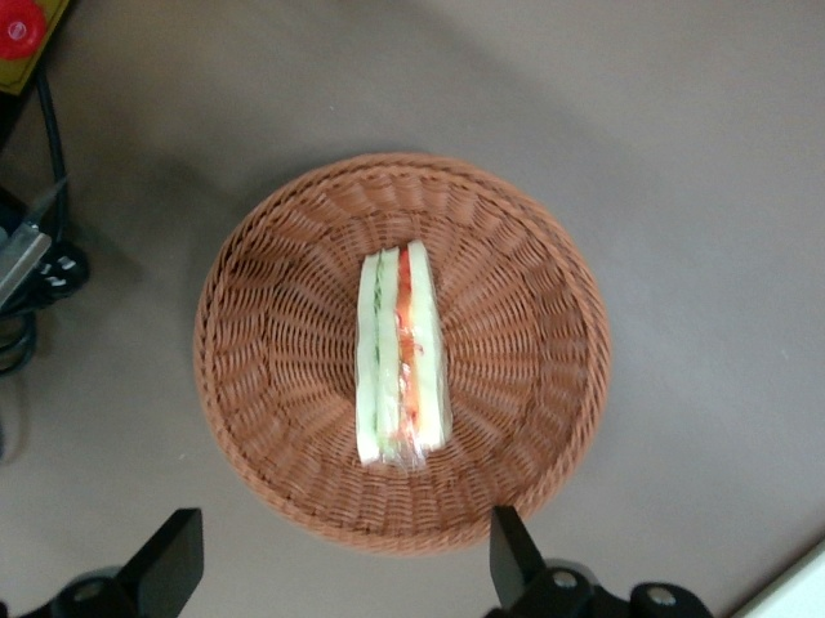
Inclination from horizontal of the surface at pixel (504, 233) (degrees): 60
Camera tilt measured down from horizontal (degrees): 79
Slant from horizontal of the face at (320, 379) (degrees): 3
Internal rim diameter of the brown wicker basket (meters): 0.274
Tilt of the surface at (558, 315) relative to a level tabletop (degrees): 62
